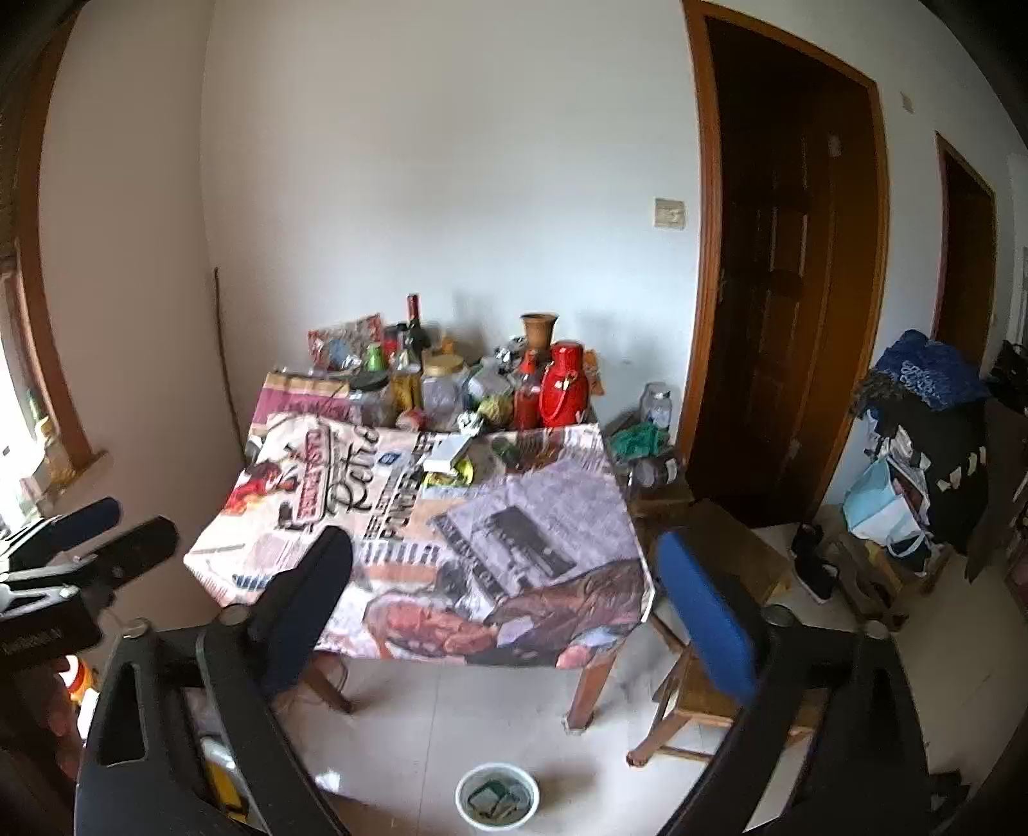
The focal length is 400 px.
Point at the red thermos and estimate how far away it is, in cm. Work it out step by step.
Location: (563, 386)
Edge pixels: (563, 341), (563, 426)
Size in the image = 426 − 341 = 85 px
True size ≈ 17.2 cm
Depth = focal length × true size / size in the image = 400 × 17.2 / 85 = 80.9 cm
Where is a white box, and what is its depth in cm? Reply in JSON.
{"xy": [447, 452], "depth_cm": 73.8}
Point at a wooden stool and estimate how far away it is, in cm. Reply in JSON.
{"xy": [694, 695], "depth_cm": 54.0}
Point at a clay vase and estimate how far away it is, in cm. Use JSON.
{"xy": [537, 331], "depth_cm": 84.6}
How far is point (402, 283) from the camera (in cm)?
102.6
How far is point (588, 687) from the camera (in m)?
0.664
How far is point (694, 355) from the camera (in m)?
1.080
